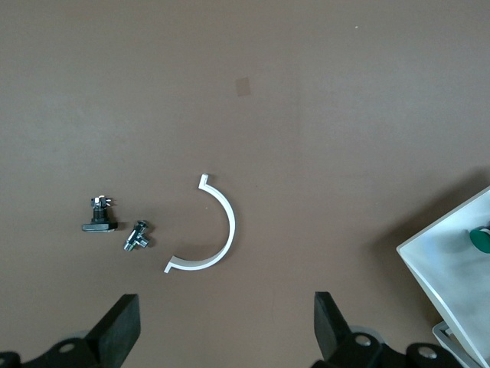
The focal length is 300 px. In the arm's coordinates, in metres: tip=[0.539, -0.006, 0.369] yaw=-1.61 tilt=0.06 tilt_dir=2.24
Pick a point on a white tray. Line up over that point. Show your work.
White tray: at (448, 266)
Going straight down, the gripper lands at: (251, 195)
Gap right in the image: about 0.312 m
Gap up in the image: about -0.107 m
Image right, in the arm's axes = (cos(yaw), sin(yaw)) = (cos(-1.61), sin(-1.61)) = (-0.039, -0.999)
Image up, in the arm's axes = (-sin(yaw), cos(yaw)) = (0.999, -0.039)
Move = gap right * image right + gap up * image up = 0.312 * (-0.039, -0.999) + (-0.107) * (0.999, -0.039) = (-0.119, -0.308) m
Target = tip + move = (0.539, -0.006) + (-0.119, -0.308) = (0.420, -0.314) m
Length of the move = sqrt((-0.119)^2 + (-0.308)^2) = 0.330 m
Already lined up (within 0.02 m)? 0.330 >= 0.02, so no
